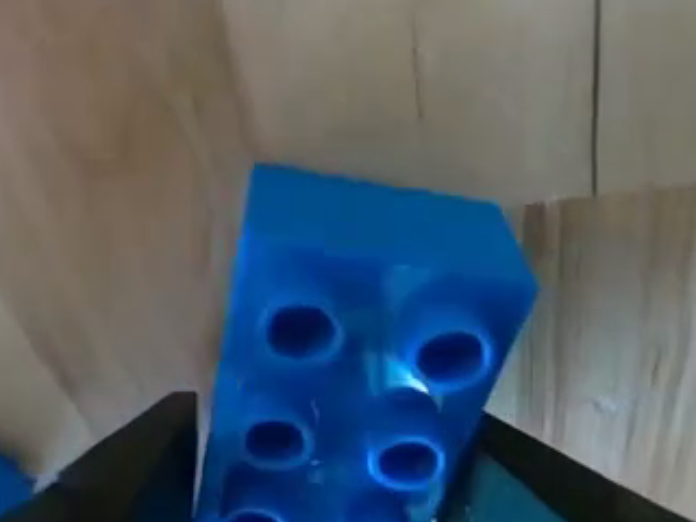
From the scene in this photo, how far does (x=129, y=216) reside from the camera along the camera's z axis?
93 mm

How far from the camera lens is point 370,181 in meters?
0.09

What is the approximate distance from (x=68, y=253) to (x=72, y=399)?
0.089ft

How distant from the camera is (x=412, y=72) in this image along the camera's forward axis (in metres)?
0.09

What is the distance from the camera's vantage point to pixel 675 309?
0.340ft

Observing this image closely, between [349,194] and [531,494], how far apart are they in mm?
39

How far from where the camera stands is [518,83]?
87 millimetres

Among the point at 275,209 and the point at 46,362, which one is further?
the point at 46,362

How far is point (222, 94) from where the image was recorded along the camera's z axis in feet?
0.28

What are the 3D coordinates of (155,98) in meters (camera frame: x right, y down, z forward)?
(-0.024, -0.020, 0.085)

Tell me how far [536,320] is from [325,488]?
39 mm

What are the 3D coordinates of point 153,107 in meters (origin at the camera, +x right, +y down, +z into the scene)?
(-0.024, -0.019, 0.086)

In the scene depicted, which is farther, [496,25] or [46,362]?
[46,362]

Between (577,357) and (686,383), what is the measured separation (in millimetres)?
17

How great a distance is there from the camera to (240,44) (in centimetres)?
8.3

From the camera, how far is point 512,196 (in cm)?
9.4

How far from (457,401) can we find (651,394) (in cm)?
4.4

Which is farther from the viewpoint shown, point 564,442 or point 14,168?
point 564,442

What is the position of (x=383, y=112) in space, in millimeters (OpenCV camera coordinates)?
(4, -18, 88)

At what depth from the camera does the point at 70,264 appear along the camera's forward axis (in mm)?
96
